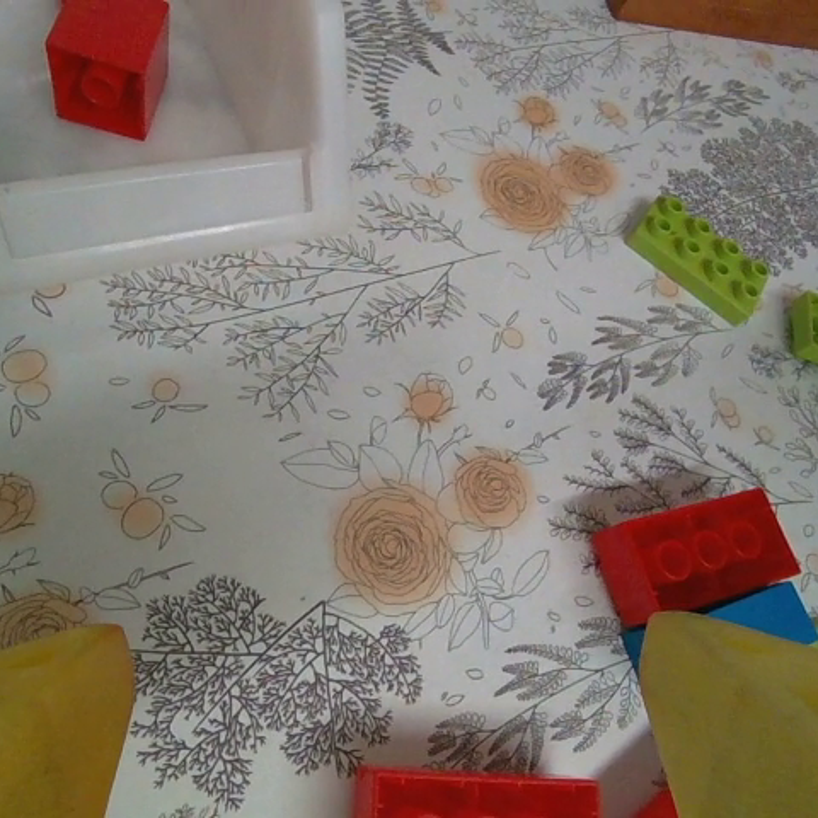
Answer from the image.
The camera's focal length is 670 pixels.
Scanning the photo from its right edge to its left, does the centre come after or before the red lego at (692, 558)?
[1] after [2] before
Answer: [1]
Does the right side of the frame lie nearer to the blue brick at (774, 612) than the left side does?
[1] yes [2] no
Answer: [1]
